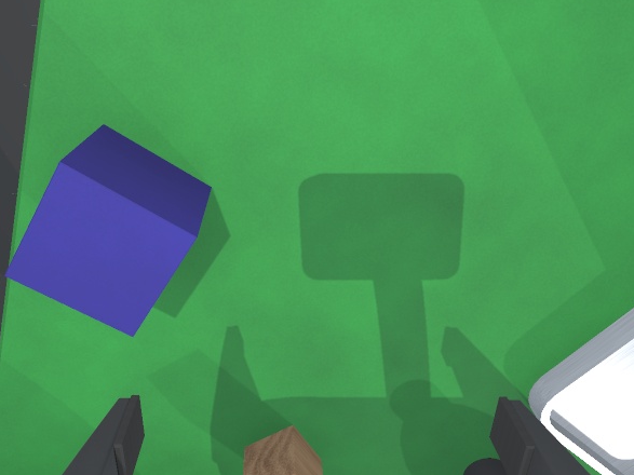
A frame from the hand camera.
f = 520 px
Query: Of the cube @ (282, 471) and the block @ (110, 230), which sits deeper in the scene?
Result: The cube sits farther back.
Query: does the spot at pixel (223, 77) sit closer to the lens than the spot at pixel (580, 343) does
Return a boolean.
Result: true
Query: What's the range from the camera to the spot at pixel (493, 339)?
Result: Around 23.1 centimeters.
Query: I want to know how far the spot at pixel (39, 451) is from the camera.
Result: 24.0 centimeters.
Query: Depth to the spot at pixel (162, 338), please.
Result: About 21.7 centimeters.
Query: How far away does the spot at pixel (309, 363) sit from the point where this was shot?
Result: 22.9 centimeters.
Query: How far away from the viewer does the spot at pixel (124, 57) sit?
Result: Close to 16.8 centimeters.
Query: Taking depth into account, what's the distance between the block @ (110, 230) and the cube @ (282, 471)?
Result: 13.6 centimeters
